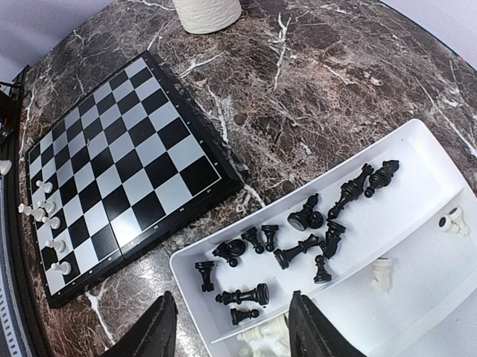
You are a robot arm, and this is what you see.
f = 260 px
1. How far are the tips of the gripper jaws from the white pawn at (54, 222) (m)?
About 0.282 metres
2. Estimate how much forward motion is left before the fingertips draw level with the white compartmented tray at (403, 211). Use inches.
About 4.2 inches
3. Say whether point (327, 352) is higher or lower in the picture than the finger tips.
Lower
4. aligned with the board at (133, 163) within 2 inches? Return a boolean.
False
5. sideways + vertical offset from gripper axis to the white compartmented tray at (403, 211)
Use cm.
Right 16.0 centimetres, then down 2.7 centimetres
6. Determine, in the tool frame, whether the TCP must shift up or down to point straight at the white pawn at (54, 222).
Down
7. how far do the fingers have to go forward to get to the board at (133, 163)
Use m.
About 0.191 metres
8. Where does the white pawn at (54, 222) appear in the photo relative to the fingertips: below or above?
Above
